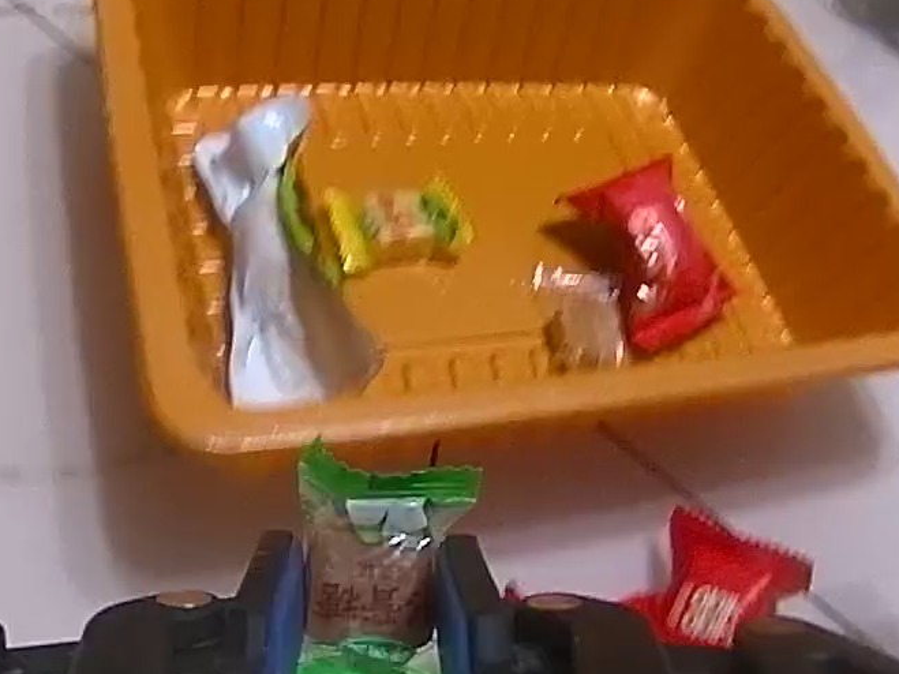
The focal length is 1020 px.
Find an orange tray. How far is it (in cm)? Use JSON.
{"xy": [524, 63], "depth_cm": 41.5}
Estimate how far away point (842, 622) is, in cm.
30.4
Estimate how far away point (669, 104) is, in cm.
43.5
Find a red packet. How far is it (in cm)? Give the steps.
Location: (675, 291)
Edges: (616, 177), (691, 336)
Span in pixels = sqrt((691 - 616)^2 + (336 - 177)^2) = 176 px
True span ≈ 6.3 cm
Distance = focal length * true span / span in pixels = 1020 * 6.3 / 176 = 36.5 cm
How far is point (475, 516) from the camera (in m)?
0.301
